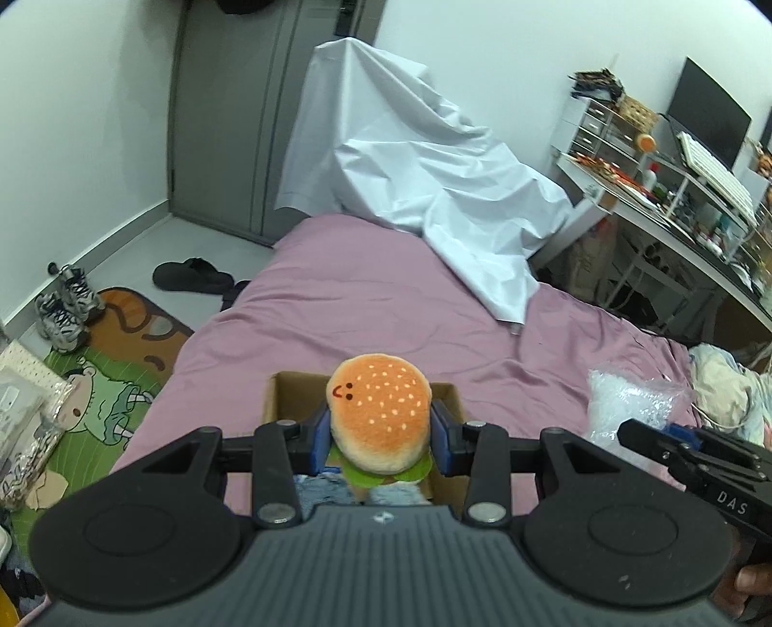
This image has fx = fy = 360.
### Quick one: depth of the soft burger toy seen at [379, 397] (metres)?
0.133 m

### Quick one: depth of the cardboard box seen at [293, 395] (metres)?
0.290 m

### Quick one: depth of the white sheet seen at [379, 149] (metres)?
0.668 m

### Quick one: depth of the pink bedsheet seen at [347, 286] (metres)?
0.518 m

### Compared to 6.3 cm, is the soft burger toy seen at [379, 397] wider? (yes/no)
no

